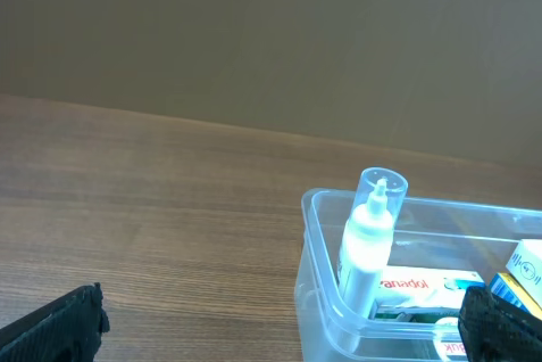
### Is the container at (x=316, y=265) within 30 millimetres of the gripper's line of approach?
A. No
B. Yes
A. No

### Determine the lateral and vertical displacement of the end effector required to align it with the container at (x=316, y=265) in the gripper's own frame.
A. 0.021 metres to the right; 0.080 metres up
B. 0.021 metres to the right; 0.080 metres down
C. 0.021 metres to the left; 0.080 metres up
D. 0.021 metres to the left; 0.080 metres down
B. 0.021 metres to the right; 0.080 metres down

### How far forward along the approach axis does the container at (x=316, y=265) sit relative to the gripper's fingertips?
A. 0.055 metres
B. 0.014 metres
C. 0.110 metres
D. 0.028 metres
C. 0.110 metres

